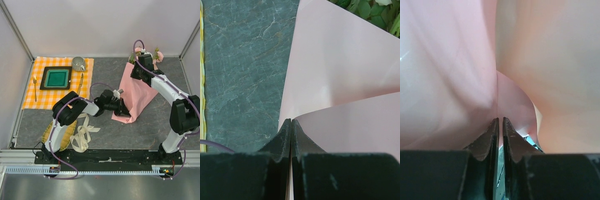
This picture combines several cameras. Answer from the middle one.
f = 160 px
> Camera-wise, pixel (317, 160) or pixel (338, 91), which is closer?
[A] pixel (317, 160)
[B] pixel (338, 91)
A
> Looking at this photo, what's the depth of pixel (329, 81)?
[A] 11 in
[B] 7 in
A
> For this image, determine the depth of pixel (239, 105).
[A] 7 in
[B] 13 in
B
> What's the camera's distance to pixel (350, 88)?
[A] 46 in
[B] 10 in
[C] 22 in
B
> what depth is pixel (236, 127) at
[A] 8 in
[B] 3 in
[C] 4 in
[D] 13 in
D
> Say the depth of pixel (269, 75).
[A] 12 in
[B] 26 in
A
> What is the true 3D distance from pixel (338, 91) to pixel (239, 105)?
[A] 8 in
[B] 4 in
A
